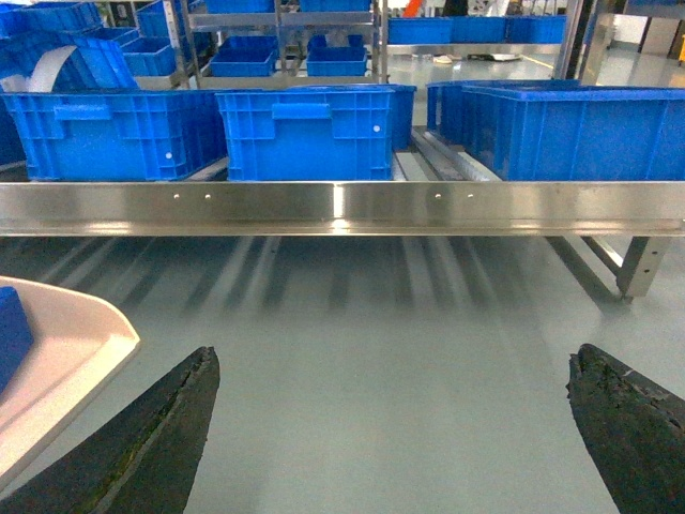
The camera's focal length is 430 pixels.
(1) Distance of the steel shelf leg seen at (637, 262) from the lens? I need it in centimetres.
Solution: 99.5 centimeters from the camera.
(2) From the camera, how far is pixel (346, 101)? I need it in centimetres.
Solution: Roughly 74.8 centimeters.
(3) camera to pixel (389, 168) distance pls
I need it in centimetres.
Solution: Close to 80.4 centimeters.
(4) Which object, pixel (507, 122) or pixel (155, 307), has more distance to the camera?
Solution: Farther: pixel (155, 307)
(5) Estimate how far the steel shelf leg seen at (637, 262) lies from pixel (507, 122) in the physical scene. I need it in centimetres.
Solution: About 50.0 centimeters, straight-line.
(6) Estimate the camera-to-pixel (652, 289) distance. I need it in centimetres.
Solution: 104.8 centimeters.
